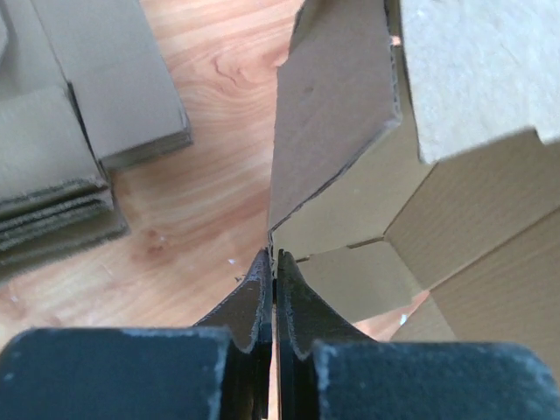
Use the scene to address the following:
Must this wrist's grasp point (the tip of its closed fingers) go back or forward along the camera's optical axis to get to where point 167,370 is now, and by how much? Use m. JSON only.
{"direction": "back", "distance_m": 0.118}

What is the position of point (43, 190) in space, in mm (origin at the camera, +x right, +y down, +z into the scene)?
(-105, -9, 165)

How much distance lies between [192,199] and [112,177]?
5.4cm

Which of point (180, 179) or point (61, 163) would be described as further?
point (180, 179)

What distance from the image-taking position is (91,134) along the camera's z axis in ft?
0.704

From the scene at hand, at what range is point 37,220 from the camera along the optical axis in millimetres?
174

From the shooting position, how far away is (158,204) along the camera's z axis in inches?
10.15

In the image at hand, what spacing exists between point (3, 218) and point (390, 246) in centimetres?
22.0

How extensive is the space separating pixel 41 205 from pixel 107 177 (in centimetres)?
6.3

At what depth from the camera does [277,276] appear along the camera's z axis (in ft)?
0.372

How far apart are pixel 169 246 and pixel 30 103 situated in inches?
4.57

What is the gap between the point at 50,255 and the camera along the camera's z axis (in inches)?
7.29

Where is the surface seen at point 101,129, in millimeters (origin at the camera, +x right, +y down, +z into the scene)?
(-103, -46, 216)

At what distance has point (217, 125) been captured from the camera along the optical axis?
27.8cm

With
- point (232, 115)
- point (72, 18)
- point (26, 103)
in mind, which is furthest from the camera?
point (232, 115)

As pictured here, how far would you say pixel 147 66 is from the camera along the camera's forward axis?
231 millimetres

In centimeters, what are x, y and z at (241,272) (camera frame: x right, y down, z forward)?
(-2.8, 4.5, 27.4)

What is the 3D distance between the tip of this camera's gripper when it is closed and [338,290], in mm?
107

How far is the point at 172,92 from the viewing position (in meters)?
0.227

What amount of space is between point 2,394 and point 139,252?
0.232 m

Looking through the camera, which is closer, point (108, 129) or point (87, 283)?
point (108, 129)

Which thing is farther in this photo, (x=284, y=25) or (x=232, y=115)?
(x=284, y=25)

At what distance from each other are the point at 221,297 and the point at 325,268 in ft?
0.255

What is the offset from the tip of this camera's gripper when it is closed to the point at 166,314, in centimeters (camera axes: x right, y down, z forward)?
(-7.5, 5.2, 10.4)

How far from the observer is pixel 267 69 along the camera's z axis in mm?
296

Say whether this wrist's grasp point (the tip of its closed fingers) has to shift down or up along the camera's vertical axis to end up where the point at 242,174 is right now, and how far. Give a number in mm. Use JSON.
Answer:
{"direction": "up", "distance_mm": 45}

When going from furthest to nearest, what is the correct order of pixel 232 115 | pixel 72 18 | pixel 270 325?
pixel 232 115
pixel 72 18
pixel 270 325
